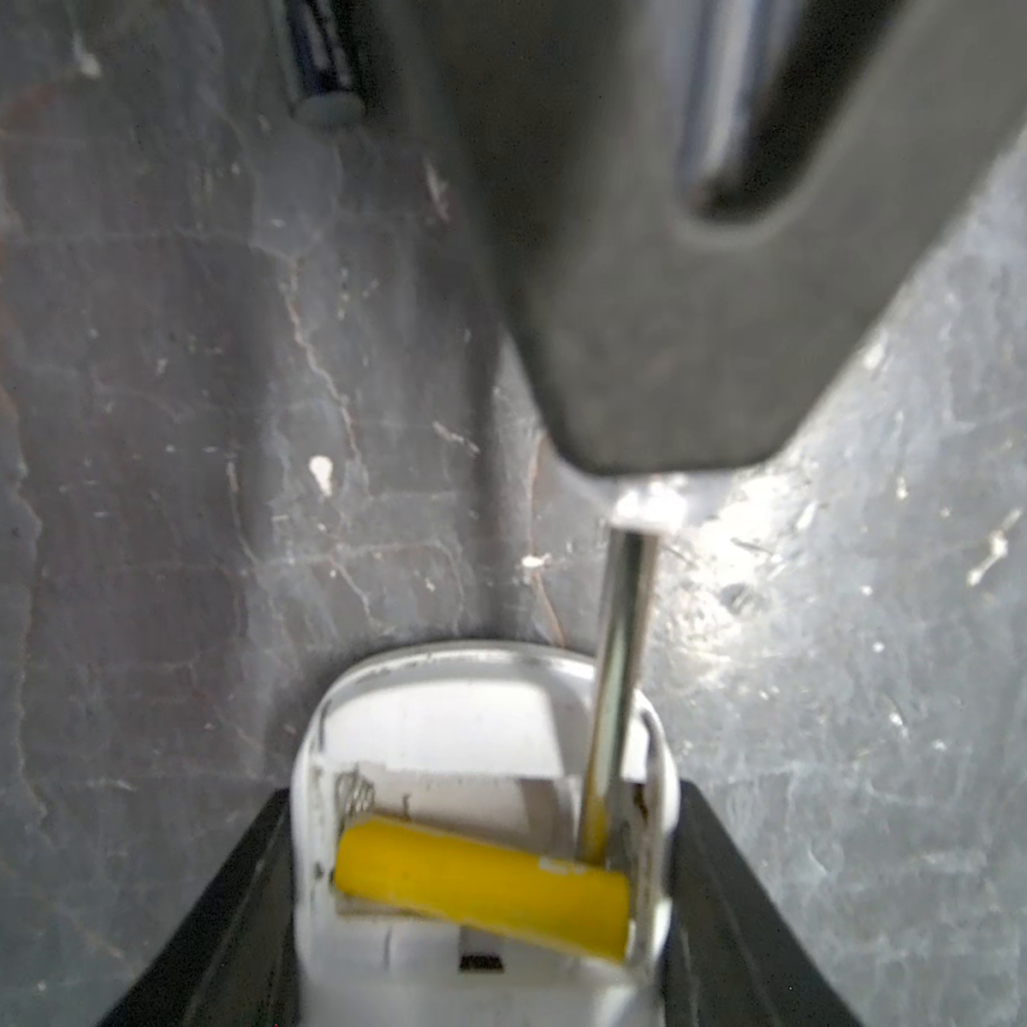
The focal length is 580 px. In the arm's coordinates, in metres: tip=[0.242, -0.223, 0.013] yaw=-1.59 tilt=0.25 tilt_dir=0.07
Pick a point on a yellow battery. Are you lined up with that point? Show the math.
Yellow battery: pixel (483, 880)
Where the gripper would land: (475, 828)
Error right in the picture ≈ 0.002 m
Error up in the picture ≈ 0.003 m
Picture right, in the arm's axes = (cos(yaw), sin(yaw)) = (cos(-1.59), sin(-1.59)) = (-0.019, -1.000)
Picture up, in the arm's axes = (-sin(yaw), cos(yaw)) = (1.000, -0.019)
Move = error right · picture right + error up · picture up = 0.002 · (-0.019, -1.000) + 0.003 · (1.000, -0.019) = (0.003, -0.002) m
New position = tip + move = (0.242, -0.223) + (0.003, -0.002) = (0.245, -0.225) m
Length of the move = √(0.003² + (-0.002)²) = 0.004 m
Lined up (within 0.02 m)? 0.004 < 0.02, so yes
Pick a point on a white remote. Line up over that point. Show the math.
White remote: pixel (449, 720)
Where the gripper would land: (475, 828)
Error right in the picture ≈ -0.003 m
Error up in the picture ≈ 0.025 m
Picture right, in the arm's axes = (cos(yaw), sin(yaw)) = (cos(-1.59), sin(-1.59)) = (-0.019, -1.000)
Picture up, in the arm's axes = (-sin(yaw), cos(yaw)) = (1.000, -0.019)
Move = error right · picture right + error up · picture up = -0.003 · (-0.019, -1.000) + 0.025 · (1.000, -0.019) = (0.025, 0.003) m
New position = tip + move = (0.242, -0.223) + (0.025, 0.003) = (0.267, -0.220) m
Length of the move = √(0.025² + 0.003²) = 0.025 m
Lined up before the move (within 0.02 m)? 0.025 ≥ 0.02, so no
